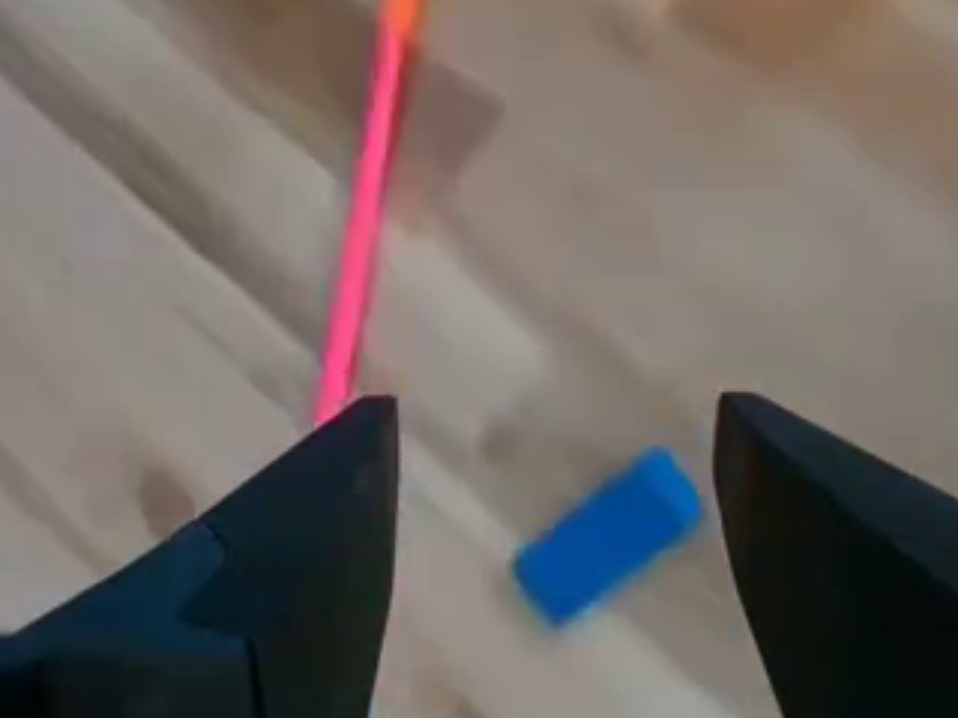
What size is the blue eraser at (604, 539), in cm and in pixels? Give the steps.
True span ~ 5.1 cm
Opposite edges: (528, 597), (686, 479)
Span in pixels = sqrt((686 - 528)**2 + (597 - 479)**2) = 197 px
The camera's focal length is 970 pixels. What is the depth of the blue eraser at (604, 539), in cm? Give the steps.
Depth = focal length * true span / span in pixels = 970 * 5.1 / 197 = 25.1 cm
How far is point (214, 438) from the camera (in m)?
0.28
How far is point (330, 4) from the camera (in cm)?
28.5
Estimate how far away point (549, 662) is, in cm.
25.0
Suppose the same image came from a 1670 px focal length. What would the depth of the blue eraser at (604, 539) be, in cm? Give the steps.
Depth = focal length * true span / span in pixels = 1670 * 5.1 / 197 = 43.2 cm
